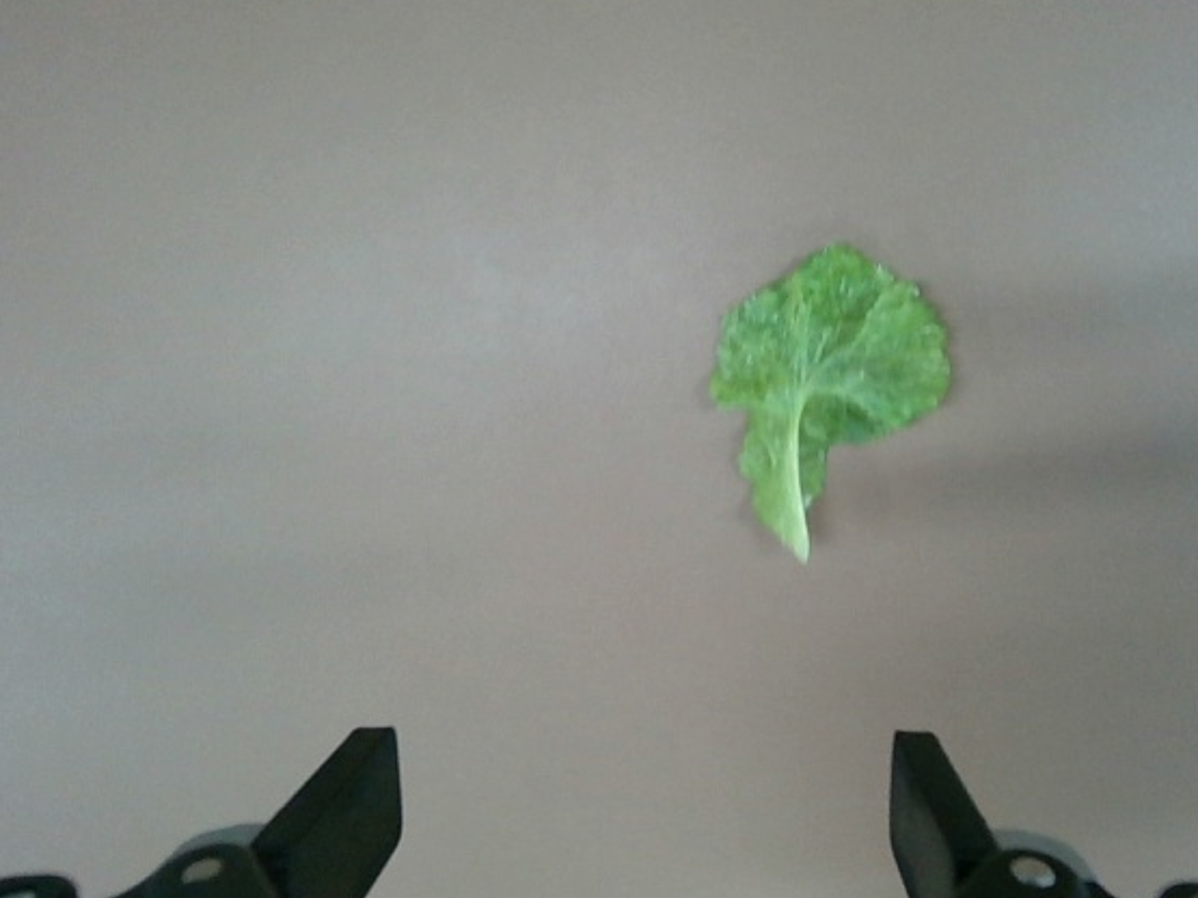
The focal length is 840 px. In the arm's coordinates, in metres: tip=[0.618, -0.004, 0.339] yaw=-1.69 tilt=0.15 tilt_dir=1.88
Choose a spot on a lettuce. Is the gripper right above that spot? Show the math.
Lettuce: at (832, 355)
Spot straight below the gripper: (755, 484)
Error right in the image ≈ 0.043 m
Error up in the image ≈ 0.075 m
Image right, in the arm's axes = (cos(yaw), sin(yaw)) = (cos(-1.69), sin(-1.69)) = (-0.119, -0.993)
Image up, in the arm's axes = (-sin(yaw), cos(yaw)) = (0.993, -0.119)
Move = error right × image right + error up × image up = 0.043 × (-0.119, -0.993) + 0.075 × (0.993, -0.119) = (0.069, -0.052) m
Goal = tip + move = (0.618, -0.004) + (0.069, -0.052) = (0.687, -0.056) m
Length of the move = √(0.069² + (-0.052)²) = 0.086 m
Lined up (within 0.02 m)? 0.086 ≥ 0.02, so no
